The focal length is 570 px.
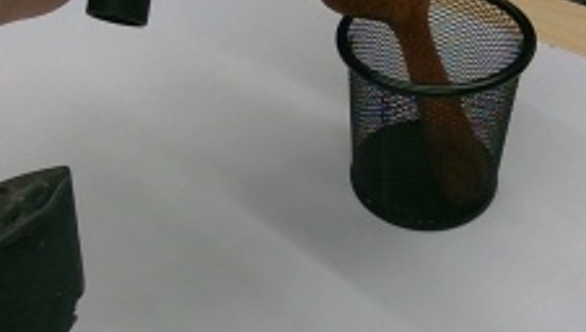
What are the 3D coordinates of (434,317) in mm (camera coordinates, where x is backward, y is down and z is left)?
(-263, 70, -66)

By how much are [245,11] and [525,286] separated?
315mm

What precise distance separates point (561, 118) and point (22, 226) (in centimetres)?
34.1

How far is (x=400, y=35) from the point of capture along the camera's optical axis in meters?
0.27

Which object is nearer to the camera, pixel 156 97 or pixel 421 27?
pixel 421 27

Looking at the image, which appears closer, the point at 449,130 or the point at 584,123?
the point at 449,130

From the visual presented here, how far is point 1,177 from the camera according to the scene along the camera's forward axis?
0.36 metres

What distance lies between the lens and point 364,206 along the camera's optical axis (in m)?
0.31

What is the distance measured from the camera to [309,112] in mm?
373

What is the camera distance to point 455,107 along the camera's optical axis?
0.782 ft

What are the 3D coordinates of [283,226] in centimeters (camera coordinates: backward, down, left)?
(-30.9, 3.3, 0.5)

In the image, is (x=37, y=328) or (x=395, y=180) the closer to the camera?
(x=37, y=328)

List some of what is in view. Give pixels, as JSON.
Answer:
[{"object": "black mesh cup", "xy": [434, 118]}]

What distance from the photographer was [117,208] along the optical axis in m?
0.33

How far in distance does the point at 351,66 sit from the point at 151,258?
0.15 metres

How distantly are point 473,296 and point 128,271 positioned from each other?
17.5 centimetres

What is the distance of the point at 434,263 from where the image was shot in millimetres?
283

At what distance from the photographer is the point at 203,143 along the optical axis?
36.3cm
